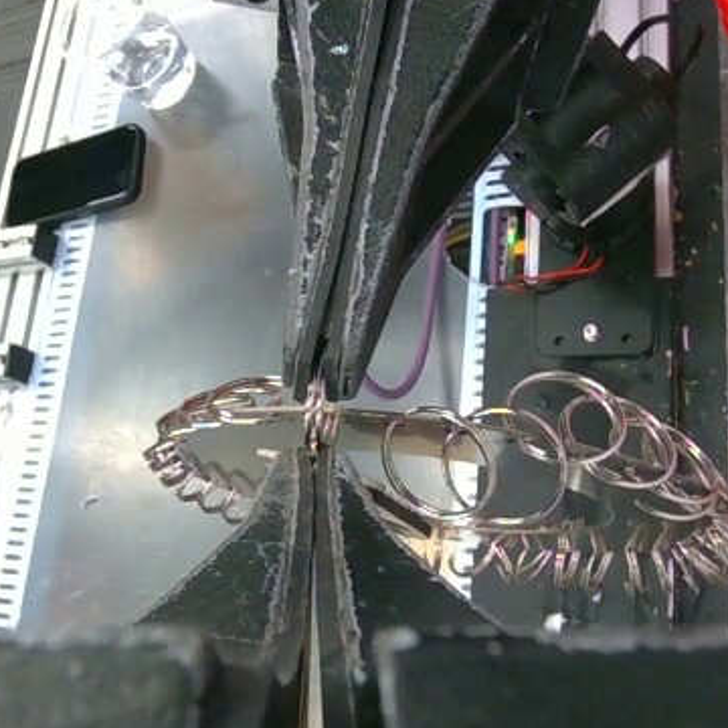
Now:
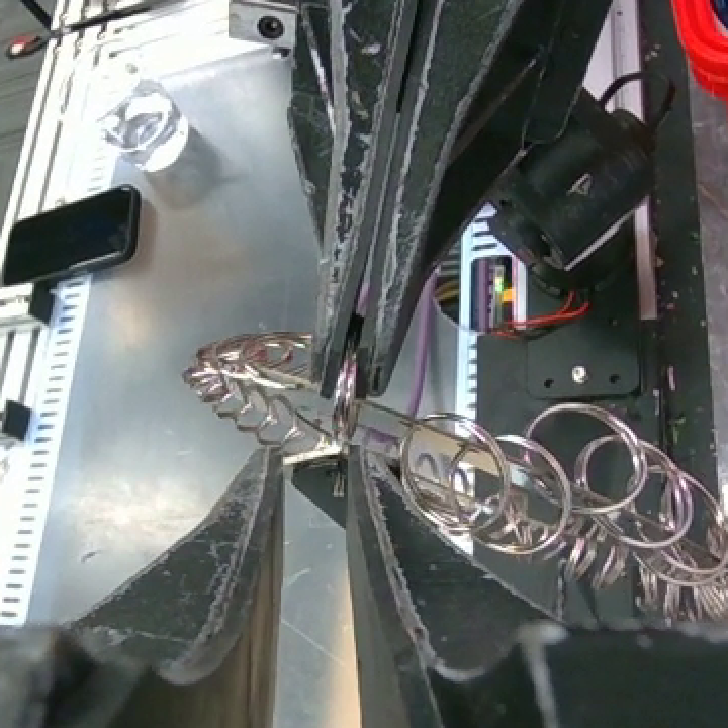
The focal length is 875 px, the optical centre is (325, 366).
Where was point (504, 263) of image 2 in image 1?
[518, 214]
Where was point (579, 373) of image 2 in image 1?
[590, 330]
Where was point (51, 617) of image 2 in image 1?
[55, 564]
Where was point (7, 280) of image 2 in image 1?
[10, 219]
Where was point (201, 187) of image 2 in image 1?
[208, 127]
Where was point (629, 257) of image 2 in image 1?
[648, 211]
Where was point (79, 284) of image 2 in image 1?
[83, 225]
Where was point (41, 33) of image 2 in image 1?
out of view
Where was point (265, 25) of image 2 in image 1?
out of view
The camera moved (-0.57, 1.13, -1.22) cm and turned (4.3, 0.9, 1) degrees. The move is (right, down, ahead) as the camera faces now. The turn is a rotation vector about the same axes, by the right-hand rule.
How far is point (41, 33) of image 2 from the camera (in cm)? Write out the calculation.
Match in image 1: out of view, so can't triangulate
Estimated depth ≈ 236.1 cm
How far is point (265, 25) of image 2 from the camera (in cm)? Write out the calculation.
Match in image 1: out of view, so can't triangulate
Estimated depth ≈ 20.0 cm
